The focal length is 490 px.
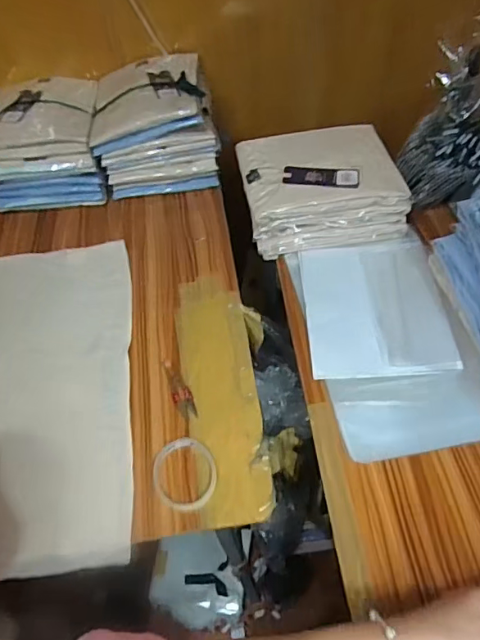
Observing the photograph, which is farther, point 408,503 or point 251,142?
point 251,142

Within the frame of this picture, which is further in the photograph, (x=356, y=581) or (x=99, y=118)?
(x=99, y=118)

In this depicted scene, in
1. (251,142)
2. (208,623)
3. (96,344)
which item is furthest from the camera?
(208,623)

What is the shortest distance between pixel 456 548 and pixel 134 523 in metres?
0.371

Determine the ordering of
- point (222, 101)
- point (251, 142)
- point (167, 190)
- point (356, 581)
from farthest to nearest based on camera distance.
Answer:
1. point (222, 101)
2. point (167, 190)
3. point (251, 142)
4. point (356, 581)

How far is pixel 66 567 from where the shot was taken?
589mm

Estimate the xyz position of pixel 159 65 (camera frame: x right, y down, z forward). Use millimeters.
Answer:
(-163, -513, 983)

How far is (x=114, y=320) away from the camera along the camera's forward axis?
0.799 metres

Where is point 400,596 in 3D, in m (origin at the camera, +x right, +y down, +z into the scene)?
(0.170, 0.293, 0.517)

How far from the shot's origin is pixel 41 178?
37.12 inches

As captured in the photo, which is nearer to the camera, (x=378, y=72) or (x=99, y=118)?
(x=99, y=118)

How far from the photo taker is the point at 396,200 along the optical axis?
30.59 inches

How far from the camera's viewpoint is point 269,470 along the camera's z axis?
61.3 cm

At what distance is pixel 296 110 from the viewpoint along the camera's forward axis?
1155 millimetres

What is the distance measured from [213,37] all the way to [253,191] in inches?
18.21

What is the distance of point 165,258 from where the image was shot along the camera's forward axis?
2.889ft

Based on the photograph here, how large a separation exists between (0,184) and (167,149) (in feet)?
1.070

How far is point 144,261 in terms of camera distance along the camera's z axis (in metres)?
0.877

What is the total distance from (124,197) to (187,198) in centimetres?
12.7

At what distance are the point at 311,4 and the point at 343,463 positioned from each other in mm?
929

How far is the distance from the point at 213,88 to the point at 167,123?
273mm

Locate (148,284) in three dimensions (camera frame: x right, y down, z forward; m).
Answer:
(-0.157, -0.061, 0.839)

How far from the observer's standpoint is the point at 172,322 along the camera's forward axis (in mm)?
779
